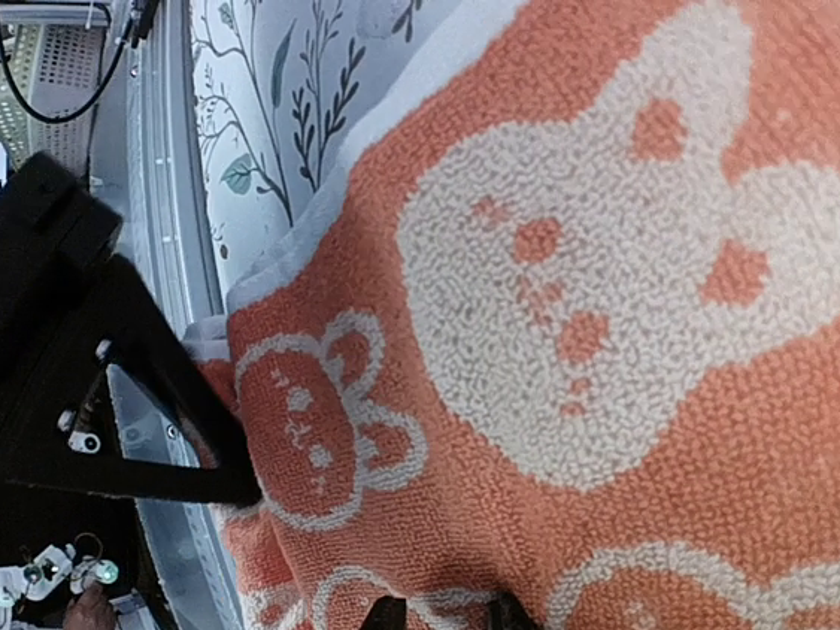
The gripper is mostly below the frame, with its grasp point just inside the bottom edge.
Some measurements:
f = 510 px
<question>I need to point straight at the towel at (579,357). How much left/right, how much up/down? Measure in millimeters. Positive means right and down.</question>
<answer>16, -60</answer>
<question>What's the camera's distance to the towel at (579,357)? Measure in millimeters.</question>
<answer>62</answer>
